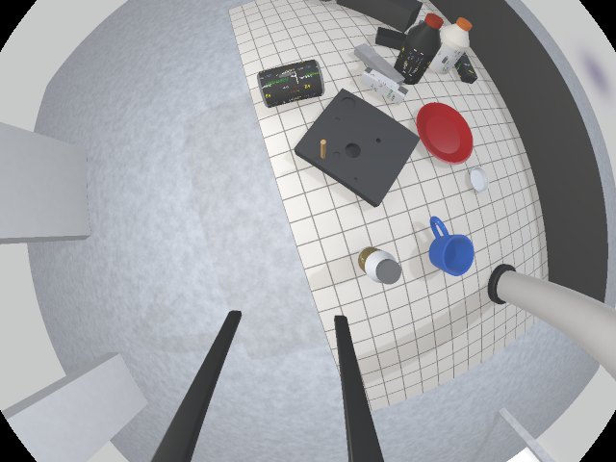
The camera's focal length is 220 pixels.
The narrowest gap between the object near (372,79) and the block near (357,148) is 0.05 m.
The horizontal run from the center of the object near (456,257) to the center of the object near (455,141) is 0.23 m.
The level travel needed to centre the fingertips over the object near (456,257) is 0.25 m.
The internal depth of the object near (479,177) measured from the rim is 0.01 m.
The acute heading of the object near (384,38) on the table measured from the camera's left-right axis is 12°.
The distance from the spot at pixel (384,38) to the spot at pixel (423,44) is 0.15 m.
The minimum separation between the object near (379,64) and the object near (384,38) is 0.04 m.
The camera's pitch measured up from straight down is 4°.
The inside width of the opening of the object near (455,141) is 0.13 m.
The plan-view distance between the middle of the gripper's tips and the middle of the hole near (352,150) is 0.18 m.
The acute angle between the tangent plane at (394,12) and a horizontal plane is 90°.
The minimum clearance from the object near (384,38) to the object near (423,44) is 0.04 m.
